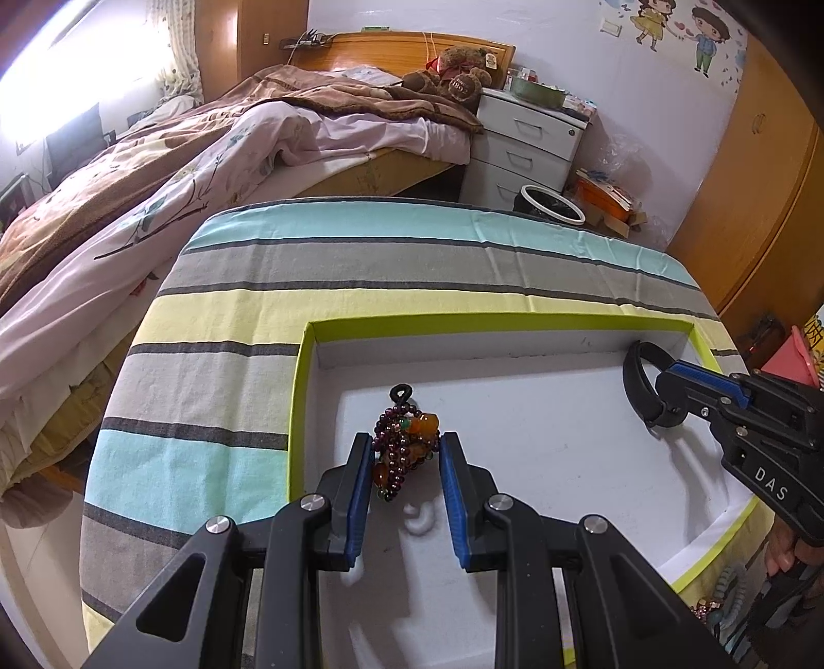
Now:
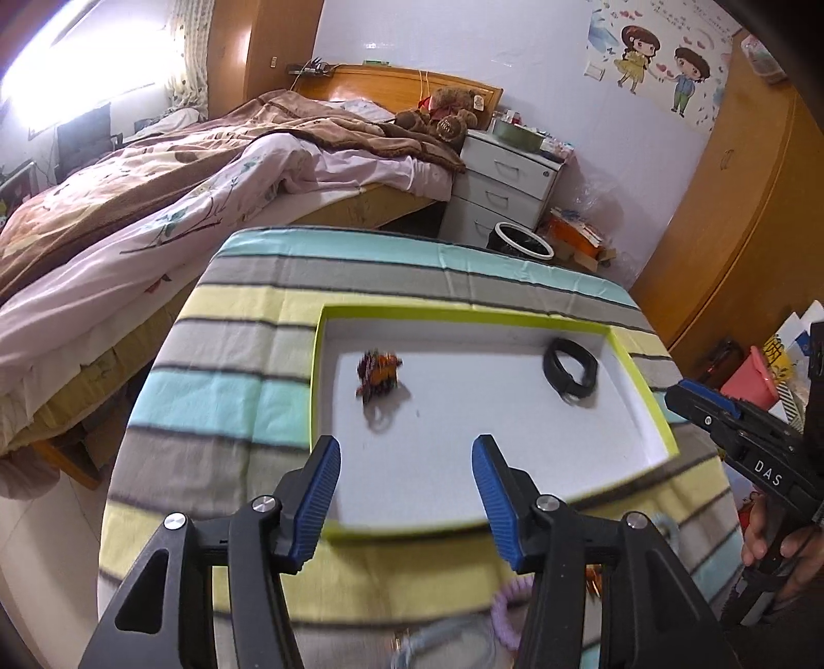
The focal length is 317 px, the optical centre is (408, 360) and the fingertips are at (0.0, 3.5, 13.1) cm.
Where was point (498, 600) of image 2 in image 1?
out of view
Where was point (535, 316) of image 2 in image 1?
[607, 310]
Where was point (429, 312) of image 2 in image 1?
[472, 318]
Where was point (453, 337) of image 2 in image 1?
[511, 352]
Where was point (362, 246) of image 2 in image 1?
[372, 218]
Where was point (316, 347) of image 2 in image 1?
[297, 389]
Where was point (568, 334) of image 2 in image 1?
[649, 335]
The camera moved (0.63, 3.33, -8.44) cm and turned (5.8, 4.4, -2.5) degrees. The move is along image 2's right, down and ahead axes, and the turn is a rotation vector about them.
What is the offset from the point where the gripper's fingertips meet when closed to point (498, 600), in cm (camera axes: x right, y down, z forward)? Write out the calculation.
Same point in image 1: out of view, so can't triangulate
Estimated depth ≈ 13.0 cm
Right of the camera ≈ 4.9 cm
Down from the camera ≈ 13.0 cm
From the fingertips = (right, down, depth) − fingertips = (4.9, 13.0, 13.0) − (0.0, 3.5, 13.1) = (4.9, 9.5, -0.1) cm
Between the fingers? no
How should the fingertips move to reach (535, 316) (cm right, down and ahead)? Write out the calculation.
Same point in image 1: (607, 310)
Lens distortion: too large to triangulate
Estimated depth ≈ 25.9 cm
Right of the camera ≈ 11.0 cm
Down from the camera ≈ -3.8 cm
From the fingertips = (right, down, depth) − fingertips = (11.0, -3.8, 25.9) − (0.0, 3.5, 13.1) = (11.0, -7.3, 12.8) cm
Between the fingers? no
